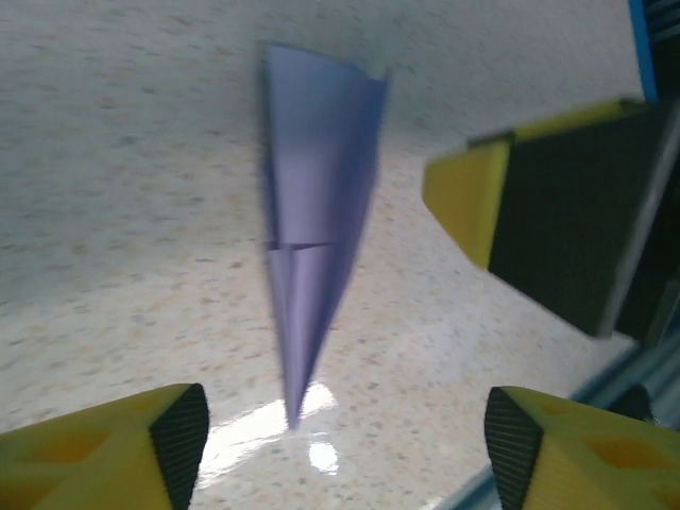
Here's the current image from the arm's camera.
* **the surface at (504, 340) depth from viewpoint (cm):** 32.1
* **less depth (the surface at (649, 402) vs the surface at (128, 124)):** surface at (128, 124)
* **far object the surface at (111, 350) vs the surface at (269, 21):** surface at (269, 21)
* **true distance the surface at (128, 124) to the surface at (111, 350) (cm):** 9.9
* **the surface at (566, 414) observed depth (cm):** 7.3
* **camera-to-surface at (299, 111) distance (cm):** 23.2
